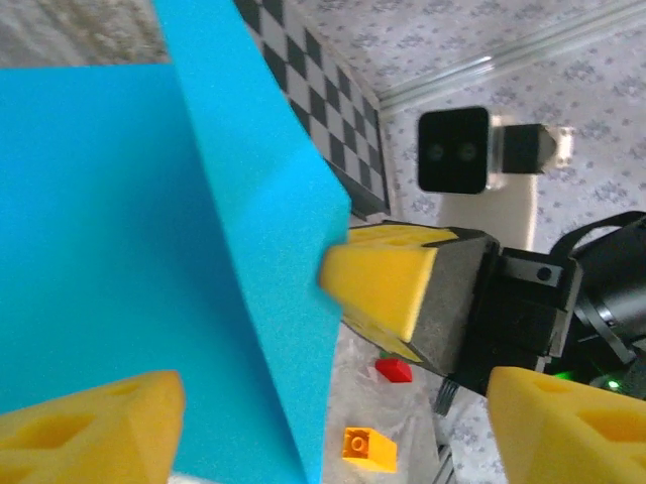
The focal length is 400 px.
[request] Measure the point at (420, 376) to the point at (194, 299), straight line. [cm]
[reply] 63.4
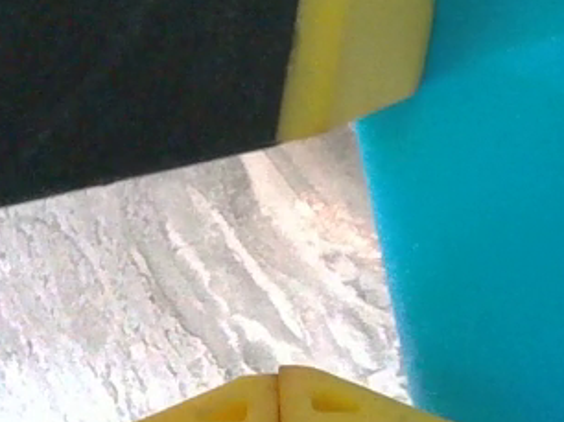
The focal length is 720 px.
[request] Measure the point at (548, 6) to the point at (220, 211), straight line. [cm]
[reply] 6.4
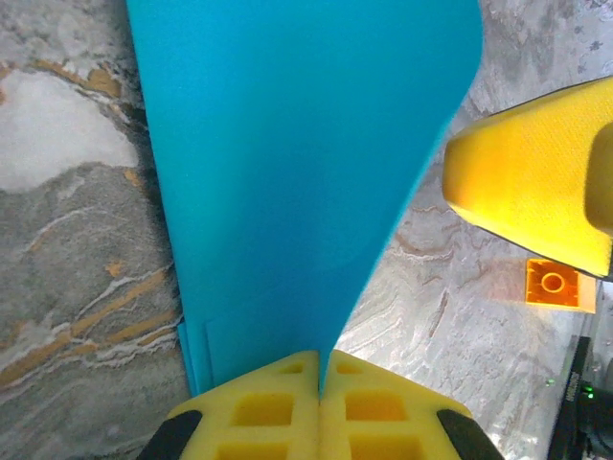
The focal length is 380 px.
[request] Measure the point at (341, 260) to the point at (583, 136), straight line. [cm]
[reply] 6.7
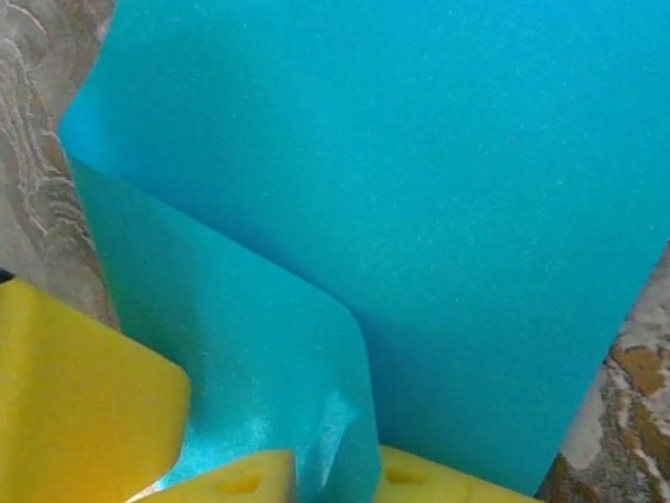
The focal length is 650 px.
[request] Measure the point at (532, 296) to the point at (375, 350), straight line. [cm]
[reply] 2.3
